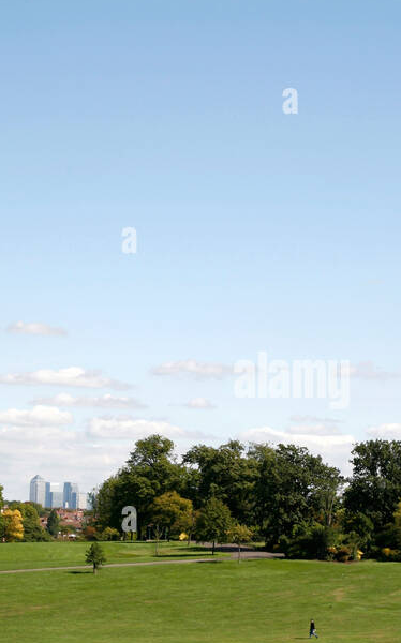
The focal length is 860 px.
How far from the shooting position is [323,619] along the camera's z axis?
71648mm

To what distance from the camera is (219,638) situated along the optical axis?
58525 mm

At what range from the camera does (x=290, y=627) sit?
6655cm

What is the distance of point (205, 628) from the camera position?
66.2 m

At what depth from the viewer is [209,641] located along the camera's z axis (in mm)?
55646

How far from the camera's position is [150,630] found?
65.8 metres

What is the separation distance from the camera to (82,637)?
199 feet
